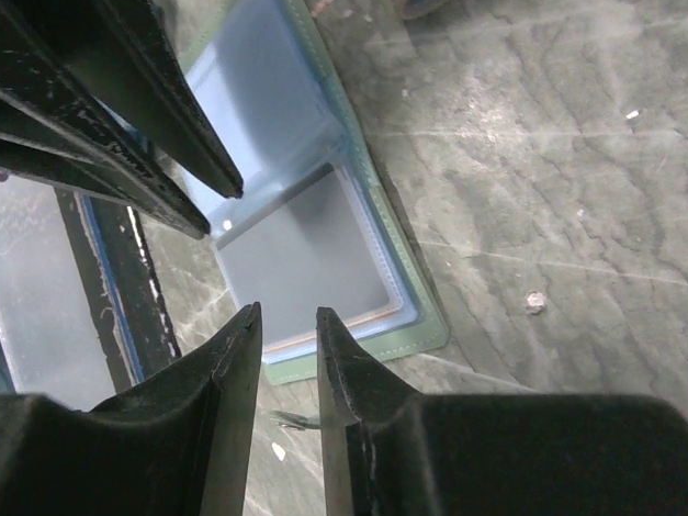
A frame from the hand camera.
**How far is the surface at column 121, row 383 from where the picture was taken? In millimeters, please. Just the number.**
360

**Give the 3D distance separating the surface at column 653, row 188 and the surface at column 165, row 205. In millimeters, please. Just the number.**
133

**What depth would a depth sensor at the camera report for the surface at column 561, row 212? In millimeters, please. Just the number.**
133

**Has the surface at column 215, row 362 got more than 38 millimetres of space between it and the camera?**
yes

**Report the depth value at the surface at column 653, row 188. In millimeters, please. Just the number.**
118

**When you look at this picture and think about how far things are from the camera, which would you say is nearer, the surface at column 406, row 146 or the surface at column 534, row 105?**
surface at column 534, row 105

